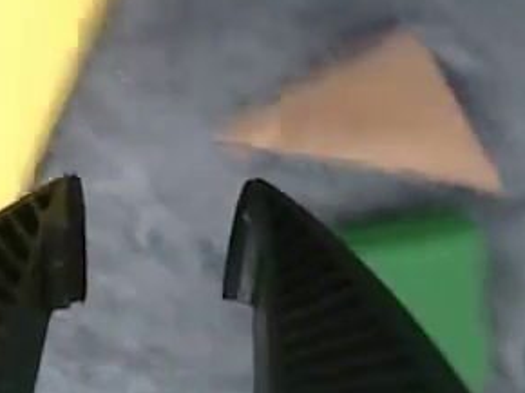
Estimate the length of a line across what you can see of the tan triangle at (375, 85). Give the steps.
Actual size ≈ 2.4 cm
Edge pixels: (360, 167), (386, 31)
Apparent size = √((386 - 360)² + (167 - 31)²) = 138 px
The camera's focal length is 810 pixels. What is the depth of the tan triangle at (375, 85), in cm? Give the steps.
Distance = focal length × actual size / apparent size = 810 × 2.4 / 138 = 14.1 cm
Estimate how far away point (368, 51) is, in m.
0.14
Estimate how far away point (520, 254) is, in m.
0.15
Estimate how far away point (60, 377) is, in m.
0.17
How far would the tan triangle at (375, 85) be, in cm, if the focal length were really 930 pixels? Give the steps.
Distance = focal length × actual size / apparent size = 930 × 2.4 / 138 = 16.2 cm
